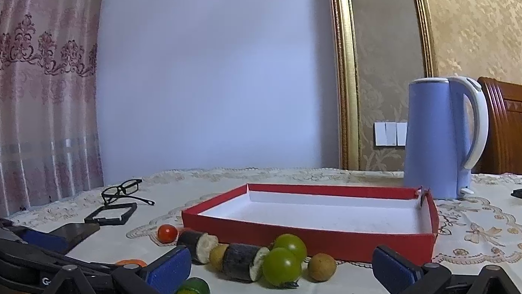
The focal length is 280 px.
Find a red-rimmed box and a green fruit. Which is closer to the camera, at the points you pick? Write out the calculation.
Red-rimmed box: at (344, 222), depth ≈ 38.7 cm
Green fruit: at (282, 268), depth ≈ 23.2 cm
Compare the depths: 23.2 < 38.7
Answer: green fruit
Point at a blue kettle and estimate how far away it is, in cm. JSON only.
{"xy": [440, 158], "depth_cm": 46.1}
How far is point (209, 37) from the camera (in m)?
1.115
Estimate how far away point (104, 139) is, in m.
1.267
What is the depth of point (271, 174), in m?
0.790
